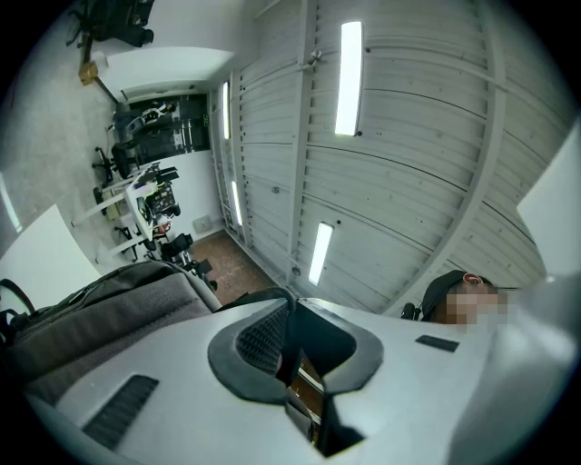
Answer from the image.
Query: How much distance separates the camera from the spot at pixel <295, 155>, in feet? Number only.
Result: 6.0
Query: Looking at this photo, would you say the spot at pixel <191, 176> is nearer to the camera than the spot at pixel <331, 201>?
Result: No.
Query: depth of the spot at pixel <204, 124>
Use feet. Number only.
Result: 10.8
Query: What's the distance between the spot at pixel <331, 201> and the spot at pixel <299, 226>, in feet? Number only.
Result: 2.9
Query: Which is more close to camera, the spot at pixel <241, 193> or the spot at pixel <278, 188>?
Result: spot at pixel <278, 188>
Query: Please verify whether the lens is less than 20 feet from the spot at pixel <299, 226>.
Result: Yes.
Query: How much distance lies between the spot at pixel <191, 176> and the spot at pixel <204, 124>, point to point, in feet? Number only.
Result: 5.8
